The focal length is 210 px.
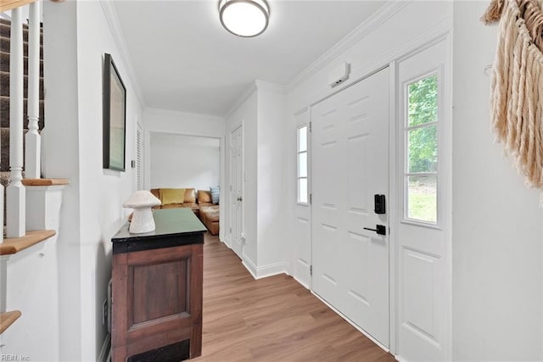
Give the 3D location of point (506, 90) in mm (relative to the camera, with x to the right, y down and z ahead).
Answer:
(777, -300, 708)

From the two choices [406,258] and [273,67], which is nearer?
[406,258]

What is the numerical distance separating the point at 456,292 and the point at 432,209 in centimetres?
51

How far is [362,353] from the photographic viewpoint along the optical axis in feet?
4.88

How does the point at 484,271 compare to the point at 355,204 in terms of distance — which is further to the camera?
the point at 355,204

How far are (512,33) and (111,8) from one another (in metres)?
2.08

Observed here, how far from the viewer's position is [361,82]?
1682 millimetres

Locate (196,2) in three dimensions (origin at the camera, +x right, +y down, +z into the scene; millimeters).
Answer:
(-490, -1163, 1401)

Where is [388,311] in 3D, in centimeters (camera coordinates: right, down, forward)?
(81, 91, 150)

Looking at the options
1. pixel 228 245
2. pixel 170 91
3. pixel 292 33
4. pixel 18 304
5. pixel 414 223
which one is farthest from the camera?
pixel 228 245

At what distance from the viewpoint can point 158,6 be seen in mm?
1429

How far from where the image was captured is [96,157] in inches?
49.1

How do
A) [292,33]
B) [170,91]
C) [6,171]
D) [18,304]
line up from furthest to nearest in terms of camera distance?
[170,91] > [292,33] > [6,171] > [18,304]

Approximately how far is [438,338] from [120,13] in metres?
2.89

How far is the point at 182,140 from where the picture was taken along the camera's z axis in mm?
6395

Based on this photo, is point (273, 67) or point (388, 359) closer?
point (388, 359)

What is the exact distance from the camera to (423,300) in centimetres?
129

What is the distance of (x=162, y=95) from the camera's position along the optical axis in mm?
3016

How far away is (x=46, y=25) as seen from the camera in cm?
98

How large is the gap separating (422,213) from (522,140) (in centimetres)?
75

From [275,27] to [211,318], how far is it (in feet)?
7.99

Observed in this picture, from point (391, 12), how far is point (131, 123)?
8.60ft

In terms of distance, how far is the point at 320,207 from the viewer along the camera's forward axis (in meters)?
2.15
